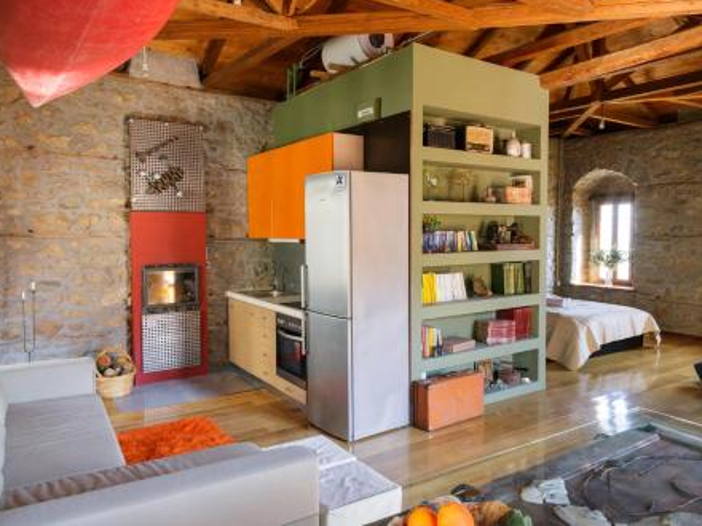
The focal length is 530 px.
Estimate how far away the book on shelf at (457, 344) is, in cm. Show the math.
Edges: (442, 345), (476, 342)
True size ~ 28.7 cm
Apparent size = sqrt((476 - 442)**2 + (345 - 342)**2) = 34 px
Distance = focal length * true size / apparent size = 530 * 28.7 / 34 = 447.4 cm
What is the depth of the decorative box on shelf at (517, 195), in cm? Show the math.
Edges: (500, 194), (532, 195)
True size ~ 29.4 cm
Apparent size = sqrt((532 - 500)**2 + (195 - 194)**2) = 32 px
Distance = focal length * true size / apparent size = 530 * 29.4 / 32 = 486.9 cm
